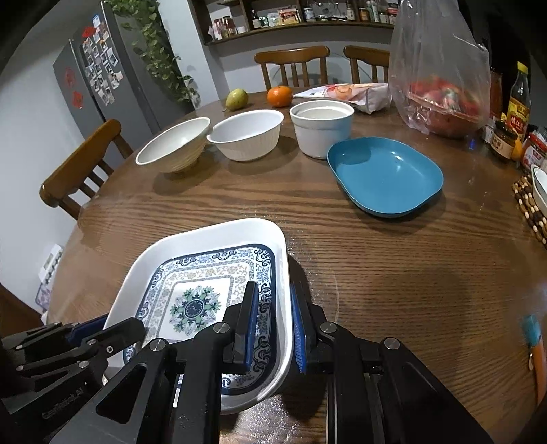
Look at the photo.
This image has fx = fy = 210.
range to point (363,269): 16.0 cm.
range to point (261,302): 13.5 cm.
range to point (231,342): 7.5 cm.
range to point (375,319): 13.3 cm.
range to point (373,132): 29.7 cm.
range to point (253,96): 56.8 cm.
